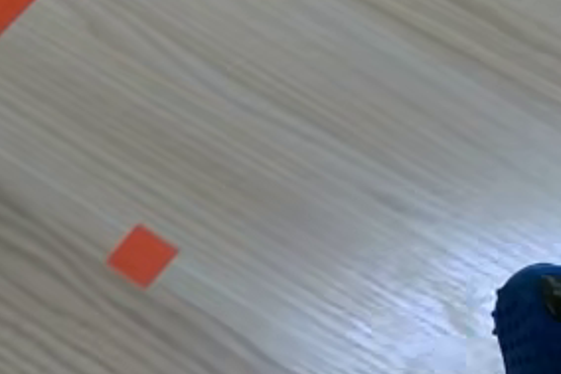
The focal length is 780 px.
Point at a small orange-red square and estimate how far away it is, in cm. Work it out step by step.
Position in the image: (141, 256)
Opposite edges: (124, 278), (159, 233)
Size in pixels = sqrt((159 - 124)^2 + (278 - 233)^2) = 57 px
Physical size ≈ 2.2 cm
Distance = focal length * physical size / size in pixels = 780 * 2.2 / 57 = 30.1 cm
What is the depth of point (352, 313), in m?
0.301
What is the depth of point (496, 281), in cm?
31.4
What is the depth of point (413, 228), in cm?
31.7
